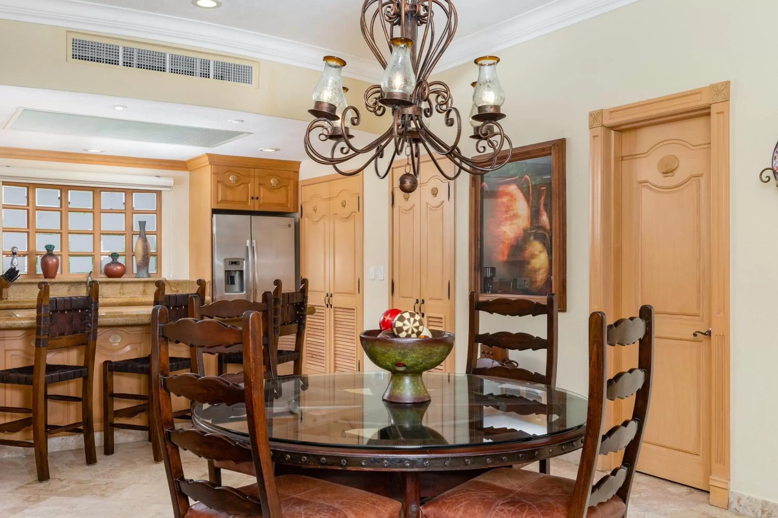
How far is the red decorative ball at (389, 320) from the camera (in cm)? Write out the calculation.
Edges: (395, 308), (381, 330)
Real size ≈ 8.4 cm
Size in the image = √((395 − 381)² + (330 − 308)²) = 26 px
Focal length ≈ 620 px
Distance from the camera = focal length × real size ÷ size in the image = 620 × 8.4 ÷ 26 = 200.3 cm
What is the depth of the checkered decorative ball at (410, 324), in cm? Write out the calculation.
Edges: (392, 324), (424, 324)
Real size ≈ 10.0 cm
Size in the image = 424 − 392 = 32 px
Distance from the camera = focal length × real size ÷ size in the image = 620 × 10.0 ÷ 32 = 193.8 cm
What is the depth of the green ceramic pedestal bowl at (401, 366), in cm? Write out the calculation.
Edges: (360, 342), (454, 342)
Real size ≈ 28.6 cm
Size in the image = 454 − 360 = 94 px
Distance from the camera = focal length × real size ÷ size in the image = 620 × 28.6 ÷ 94 = 188.6 cm
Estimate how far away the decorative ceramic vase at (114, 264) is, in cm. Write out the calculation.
Edges: (114, 252), (114, 278)
Real size ≈ 26.9 cm
Size in the image = 278 − 252 = 26 px
Distance from the camera = focal length × real size ÷ size in the image = 620 × 26.9 ÷ 26 = 641.5 cm
